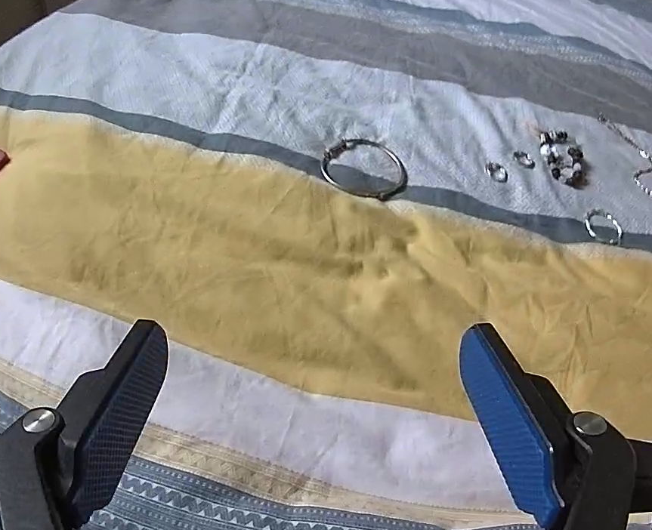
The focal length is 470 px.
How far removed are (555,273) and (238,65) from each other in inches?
14.80

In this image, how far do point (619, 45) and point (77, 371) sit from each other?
0.90m

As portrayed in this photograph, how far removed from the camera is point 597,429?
73mm

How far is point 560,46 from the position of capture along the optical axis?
0.59 m

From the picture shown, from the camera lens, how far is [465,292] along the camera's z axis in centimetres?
30.9

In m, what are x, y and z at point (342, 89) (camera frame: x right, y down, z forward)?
(0.018, -0.179, 0.454)

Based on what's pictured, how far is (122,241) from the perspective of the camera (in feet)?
0.99

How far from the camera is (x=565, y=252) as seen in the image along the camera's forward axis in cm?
34.0

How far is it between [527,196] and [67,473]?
39.0cm

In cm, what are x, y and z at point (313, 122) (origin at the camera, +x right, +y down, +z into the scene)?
(-1.1, -12.9, 41.0)

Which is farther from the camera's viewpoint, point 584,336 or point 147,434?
point 584,336

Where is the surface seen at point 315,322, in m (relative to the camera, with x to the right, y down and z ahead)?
(-0.006, 0.036, 0.288)

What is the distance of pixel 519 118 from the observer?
44.9cm

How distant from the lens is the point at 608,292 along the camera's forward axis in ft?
1.04

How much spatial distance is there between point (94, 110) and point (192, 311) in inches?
9.61

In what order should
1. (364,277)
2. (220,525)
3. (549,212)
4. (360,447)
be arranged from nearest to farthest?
(220,525), (360,447), (364,277), (549,212)

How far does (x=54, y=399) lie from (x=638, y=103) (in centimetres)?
70.0

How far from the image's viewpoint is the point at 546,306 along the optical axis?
30.0 centimetres

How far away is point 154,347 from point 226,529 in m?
0.14

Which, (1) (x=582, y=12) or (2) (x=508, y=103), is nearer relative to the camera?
(2) (x=508, y=103)

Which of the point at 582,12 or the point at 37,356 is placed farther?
the point at 582,12

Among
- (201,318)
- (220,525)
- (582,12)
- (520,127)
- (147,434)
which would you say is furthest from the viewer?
(582,12)

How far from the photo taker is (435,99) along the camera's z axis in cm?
45.9
